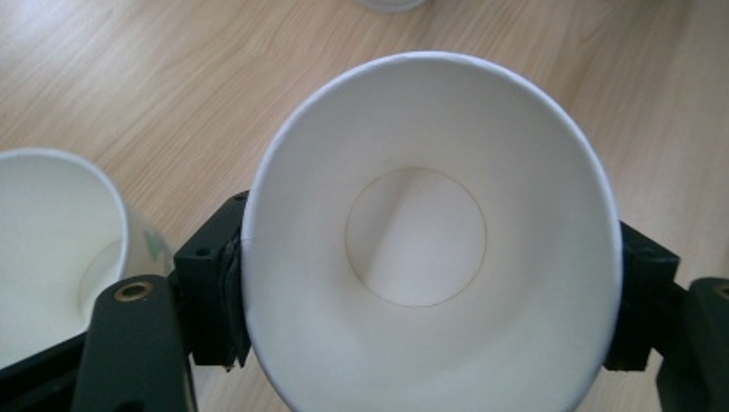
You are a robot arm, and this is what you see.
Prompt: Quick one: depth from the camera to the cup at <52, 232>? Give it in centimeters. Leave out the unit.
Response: 15.7

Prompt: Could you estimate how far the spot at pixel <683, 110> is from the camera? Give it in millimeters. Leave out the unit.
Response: 237

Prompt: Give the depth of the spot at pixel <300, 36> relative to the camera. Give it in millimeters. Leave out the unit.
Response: 243

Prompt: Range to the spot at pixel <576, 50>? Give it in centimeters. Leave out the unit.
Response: 25.0

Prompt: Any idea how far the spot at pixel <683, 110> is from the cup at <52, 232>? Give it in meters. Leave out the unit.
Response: 0.355

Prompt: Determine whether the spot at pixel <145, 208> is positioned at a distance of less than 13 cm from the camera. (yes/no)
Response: No

